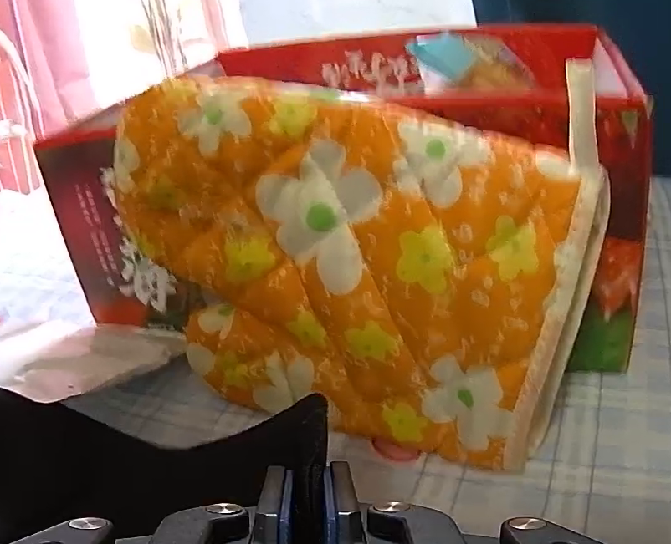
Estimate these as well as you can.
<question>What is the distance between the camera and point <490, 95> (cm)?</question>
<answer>22.9 centimeters.</answer>
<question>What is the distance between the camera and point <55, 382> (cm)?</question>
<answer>31.2 centimeters.</answer>
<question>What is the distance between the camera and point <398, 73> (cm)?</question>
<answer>45.3 centimeters.</answer>
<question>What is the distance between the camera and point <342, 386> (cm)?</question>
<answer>25.0 centimeters.</answer>
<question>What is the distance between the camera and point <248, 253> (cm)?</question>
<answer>25.6 centimeters.</answer>
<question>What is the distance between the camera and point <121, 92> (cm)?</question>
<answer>85.4 centimeters.</answer>
